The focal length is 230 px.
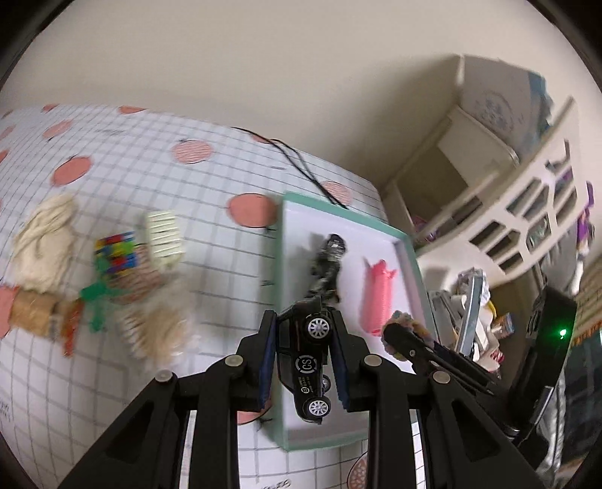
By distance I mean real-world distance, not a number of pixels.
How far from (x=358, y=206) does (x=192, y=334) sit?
0.356 metres

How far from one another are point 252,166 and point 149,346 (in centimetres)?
29.9

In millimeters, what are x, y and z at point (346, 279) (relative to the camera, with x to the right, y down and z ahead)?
(62, 27, 296)

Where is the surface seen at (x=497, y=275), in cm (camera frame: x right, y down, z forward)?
(52.7, 4.4, 44.4)

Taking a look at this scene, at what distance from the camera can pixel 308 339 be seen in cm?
10.5

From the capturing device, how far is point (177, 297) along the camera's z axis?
0.579ft

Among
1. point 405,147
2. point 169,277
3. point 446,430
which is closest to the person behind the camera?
point 446,430

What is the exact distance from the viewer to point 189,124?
0.336 m

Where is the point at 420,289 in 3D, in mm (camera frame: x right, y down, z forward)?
(193, 49, 329)

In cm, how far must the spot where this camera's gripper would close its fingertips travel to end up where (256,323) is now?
10.2

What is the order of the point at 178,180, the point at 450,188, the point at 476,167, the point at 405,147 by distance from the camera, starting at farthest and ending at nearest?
the point at 450,188
the point at 405,147
the point at 476,167
the point at 178,180

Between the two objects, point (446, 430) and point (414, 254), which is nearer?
point (446, 430)

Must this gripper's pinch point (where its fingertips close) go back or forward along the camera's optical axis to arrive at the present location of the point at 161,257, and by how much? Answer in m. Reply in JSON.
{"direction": "forward", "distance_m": 0.031}

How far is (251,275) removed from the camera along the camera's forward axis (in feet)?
0.805

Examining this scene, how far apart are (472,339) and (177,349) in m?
0.479

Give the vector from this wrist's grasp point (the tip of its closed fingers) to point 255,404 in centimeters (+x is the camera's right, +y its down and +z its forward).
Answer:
(-1.4, 1.5, -6.5)

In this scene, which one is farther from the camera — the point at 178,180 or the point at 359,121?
the point at 359,121

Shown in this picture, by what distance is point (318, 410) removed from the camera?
0.101 m

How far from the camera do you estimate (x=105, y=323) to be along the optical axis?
14.7 cm

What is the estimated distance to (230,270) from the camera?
23.7 centimetres

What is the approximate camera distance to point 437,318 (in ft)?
1.212

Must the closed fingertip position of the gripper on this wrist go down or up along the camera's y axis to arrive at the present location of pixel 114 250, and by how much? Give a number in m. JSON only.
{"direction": "up", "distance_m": 0.042}

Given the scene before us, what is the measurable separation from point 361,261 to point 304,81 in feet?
1.222

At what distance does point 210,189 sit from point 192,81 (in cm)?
30.2

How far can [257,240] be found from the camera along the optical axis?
0.898 ft

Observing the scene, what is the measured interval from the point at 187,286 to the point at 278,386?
0.128m

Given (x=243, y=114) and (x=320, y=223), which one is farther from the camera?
(x=243, y=114)
